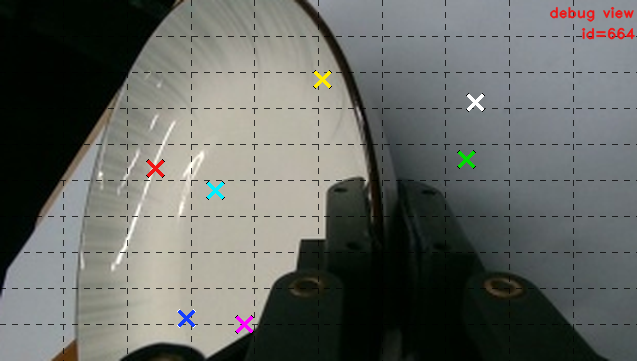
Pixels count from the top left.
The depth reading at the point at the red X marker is 0.203 metres.
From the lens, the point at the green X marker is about 0.117 metres away.
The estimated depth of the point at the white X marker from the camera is 0.120 metres.
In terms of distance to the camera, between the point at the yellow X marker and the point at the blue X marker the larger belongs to the point at the blue X marker.
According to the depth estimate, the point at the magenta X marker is 0.156 metres from the camera.
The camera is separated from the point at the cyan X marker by 0.187 metres.
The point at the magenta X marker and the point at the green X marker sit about 0.095 metres from each other.
